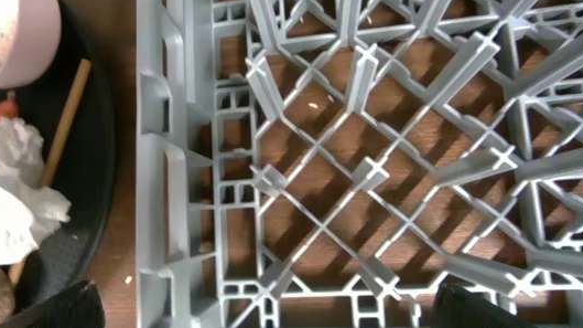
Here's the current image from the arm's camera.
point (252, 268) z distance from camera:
25.0 cm.
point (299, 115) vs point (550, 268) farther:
Point (299, 115).
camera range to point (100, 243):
26.6 cm.
